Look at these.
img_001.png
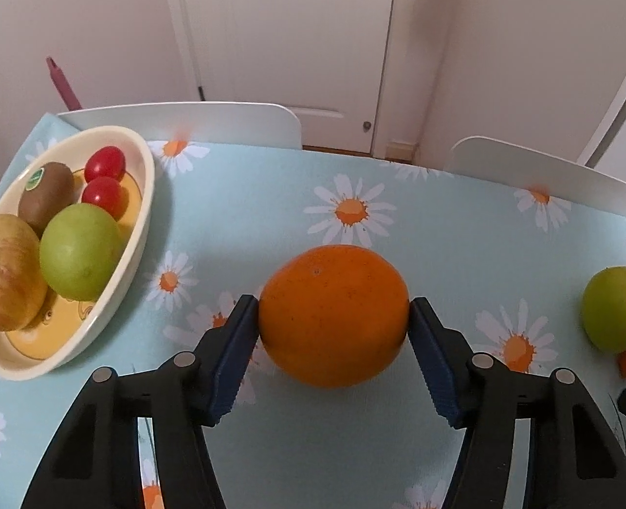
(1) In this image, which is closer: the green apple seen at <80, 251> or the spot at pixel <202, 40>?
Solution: The green apple seen at <80, 251> is closest.
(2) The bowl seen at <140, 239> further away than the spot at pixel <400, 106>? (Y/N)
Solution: N
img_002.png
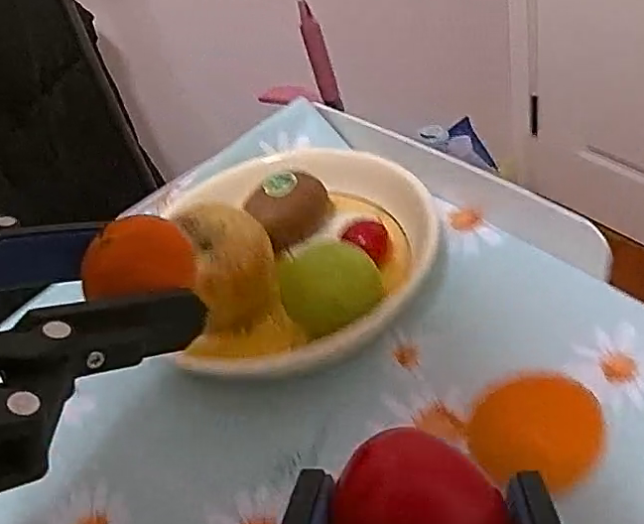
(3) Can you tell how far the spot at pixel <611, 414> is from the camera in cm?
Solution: 26.7 centimeters, roughly.
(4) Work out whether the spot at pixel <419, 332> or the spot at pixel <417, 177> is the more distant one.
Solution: The spot at pixel <417, 177> sits farther back.
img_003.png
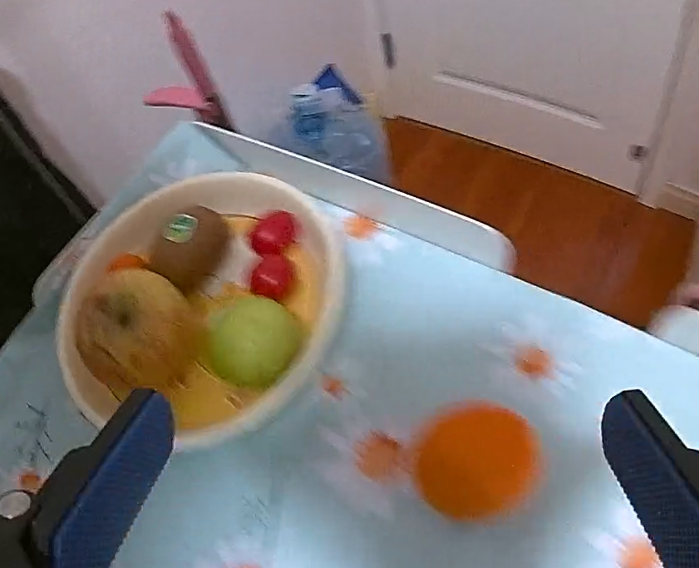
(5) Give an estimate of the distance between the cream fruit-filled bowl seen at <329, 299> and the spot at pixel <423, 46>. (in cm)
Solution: 116.3 centimeters
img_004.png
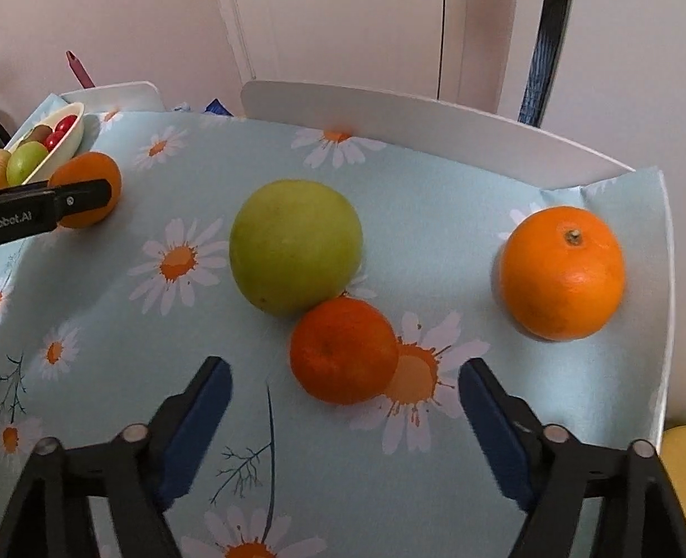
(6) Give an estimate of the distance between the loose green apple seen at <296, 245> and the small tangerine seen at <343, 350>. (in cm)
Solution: I'd say 3.8 centimeters.
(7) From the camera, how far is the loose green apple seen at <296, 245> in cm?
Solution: 11.5 centimeters.
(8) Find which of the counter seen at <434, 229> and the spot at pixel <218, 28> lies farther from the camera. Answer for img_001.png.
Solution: The spot at pixel <218, 28>.
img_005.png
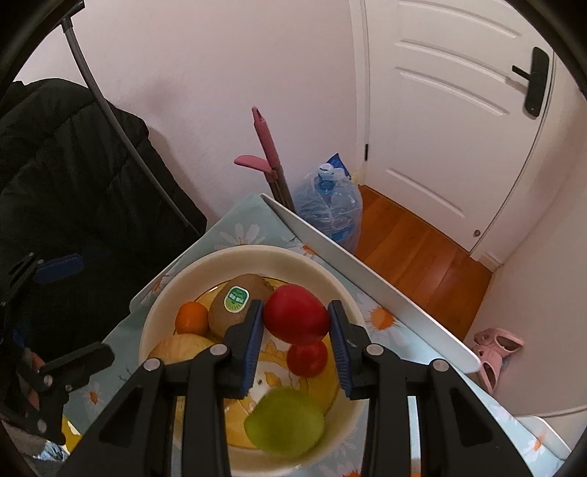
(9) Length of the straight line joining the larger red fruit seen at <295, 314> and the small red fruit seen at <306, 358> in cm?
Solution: Close to 6.1 centimeters.
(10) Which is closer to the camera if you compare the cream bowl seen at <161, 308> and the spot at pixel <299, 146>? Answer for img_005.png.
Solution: That's the cream bowl seen at <161, 308>.
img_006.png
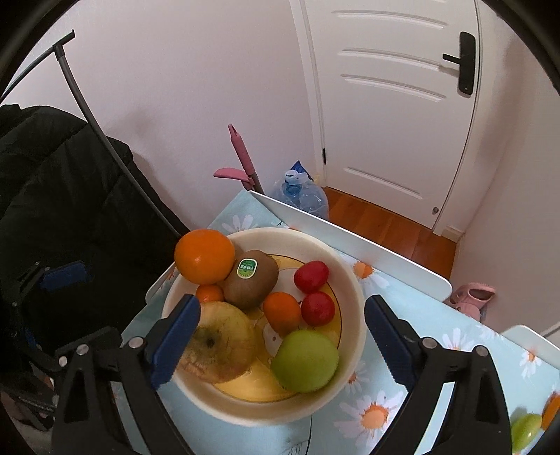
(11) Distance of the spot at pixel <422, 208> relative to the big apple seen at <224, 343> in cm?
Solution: Close to 123.1 centimeters.
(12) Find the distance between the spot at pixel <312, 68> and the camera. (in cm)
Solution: 79.4 centimeters or so.
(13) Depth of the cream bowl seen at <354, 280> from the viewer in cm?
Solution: About 18.2 centimeters from the camera.
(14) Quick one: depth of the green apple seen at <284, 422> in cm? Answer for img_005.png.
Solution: 10.4 centimeters.
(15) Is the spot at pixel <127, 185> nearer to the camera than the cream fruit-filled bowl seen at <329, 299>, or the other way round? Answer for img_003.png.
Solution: That would be the cream fruit-filled bowl seen at <329, 299>.
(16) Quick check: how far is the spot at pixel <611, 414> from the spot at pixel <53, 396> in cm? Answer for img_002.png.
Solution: Roughly 25.1 centimeters.
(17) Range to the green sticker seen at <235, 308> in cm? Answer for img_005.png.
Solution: Its depth is about 16.1 centimeters.
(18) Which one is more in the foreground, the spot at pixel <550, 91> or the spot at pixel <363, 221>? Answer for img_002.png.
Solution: the spot at pixel <363, 221>
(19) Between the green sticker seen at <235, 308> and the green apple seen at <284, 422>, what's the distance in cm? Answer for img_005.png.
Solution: I get 9.0 centimeters.
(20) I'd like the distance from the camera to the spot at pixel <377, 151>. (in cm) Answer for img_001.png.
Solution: Estimated at 122.6 centimeters.
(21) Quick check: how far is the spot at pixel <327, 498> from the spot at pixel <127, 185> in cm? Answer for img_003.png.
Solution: That's roughly 26.4 centimeters.
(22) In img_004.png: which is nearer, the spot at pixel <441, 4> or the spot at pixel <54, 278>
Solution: The spot at pixel <54, 278> is in front.
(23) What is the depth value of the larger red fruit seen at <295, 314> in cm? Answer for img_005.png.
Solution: It's roughly 10.6 centimeters from the lens.
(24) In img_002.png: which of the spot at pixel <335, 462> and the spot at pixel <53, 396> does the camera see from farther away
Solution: I think the spot at pixel <335, 462>.
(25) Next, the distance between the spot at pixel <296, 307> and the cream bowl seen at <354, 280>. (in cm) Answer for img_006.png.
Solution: I'd say 5.7 centimeters.
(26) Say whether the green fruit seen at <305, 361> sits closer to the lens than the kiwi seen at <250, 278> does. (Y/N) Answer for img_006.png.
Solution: Y
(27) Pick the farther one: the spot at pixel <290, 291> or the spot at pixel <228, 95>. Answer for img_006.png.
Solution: It's the spot at pixel <228, 95>.
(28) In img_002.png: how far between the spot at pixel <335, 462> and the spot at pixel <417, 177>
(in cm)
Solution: Somewhere around 21.7 centimeters.
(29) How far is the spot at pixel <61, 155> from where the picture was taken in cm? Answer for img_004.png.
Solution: Estimated at 22.6 centimeters.
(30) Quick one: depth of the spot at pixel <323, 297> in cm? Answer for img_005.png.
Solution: About 18.1 centimeters.
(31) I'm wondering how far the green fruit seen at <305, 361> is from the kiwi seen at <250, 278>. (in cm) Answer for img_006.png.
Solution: 9.1 centimeters
